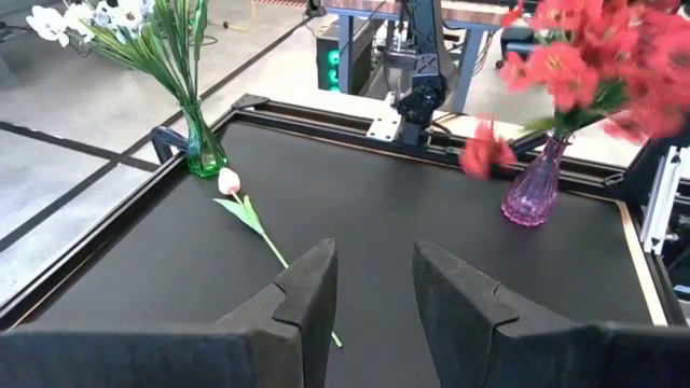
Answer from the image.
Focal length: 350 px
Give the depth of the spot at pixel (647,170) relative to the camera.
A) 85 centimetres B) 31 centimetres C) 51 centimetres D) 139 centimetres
C) 51 centimetres
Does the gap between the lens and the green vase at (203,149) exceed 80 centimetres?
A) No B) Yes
A) No
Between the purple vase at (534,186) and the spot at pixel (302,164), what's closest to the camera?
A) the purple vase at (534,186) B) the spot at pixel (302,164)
A) the purple vase at (534,186)
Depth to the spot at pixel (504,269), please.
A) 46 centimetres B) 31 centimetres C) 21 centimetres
A) 46 centimetres
